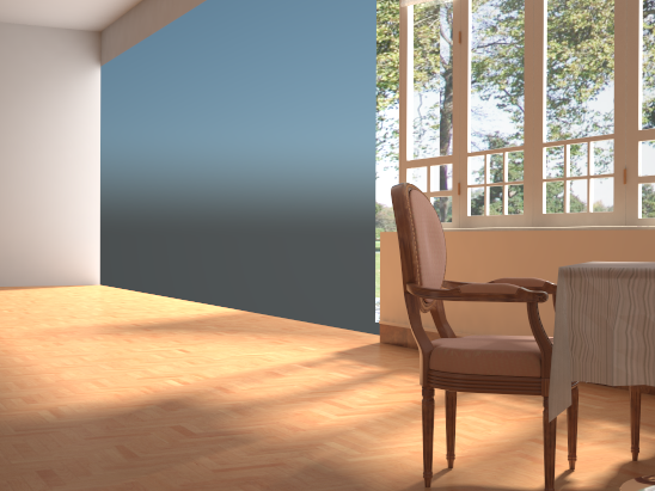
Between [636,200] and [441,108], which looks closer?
[636,200]

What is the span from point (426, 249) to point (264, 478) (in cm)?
88

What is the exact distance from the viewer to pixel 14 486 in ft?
10.8

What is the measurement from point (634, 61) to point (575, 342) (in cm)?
300

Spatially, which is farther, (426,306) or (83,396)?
(83,396)

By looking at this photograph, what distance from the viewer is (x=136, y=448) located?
3850mm

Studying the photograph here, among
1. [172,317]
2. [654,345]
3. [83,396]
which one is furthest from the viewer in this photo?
[172,317]

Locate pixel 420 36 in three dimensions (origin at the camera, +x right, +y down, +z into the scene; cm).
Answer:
(66, -148, 745)

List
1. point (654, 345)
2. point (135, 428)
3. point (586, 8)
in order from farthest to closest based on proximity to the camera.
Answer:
point (586, 8), point (135, 428), point (654, 345)

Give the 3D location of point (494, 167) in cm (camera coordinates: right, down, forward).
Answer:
(105, -49, 658)

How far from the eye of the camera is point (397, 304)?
742 cm

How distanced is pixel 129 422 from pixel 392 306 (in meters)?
3.34

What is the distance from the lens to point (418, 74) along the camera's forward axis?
294 inches

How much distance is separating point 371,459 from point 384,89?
10.7 meters

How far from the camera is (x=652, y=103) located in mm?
5245

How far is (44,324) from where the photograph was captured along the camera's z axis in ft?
30.8

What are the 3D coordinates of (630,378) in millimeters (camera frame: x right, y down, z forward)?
(789, 346, 2706)

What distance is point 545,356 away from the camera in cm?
296

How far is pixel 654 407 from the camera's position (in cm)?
463

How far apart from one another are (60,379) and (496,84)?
3.11m

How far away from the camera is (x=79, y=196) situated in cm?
1699

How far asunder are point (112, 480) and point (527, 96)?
3786 mm
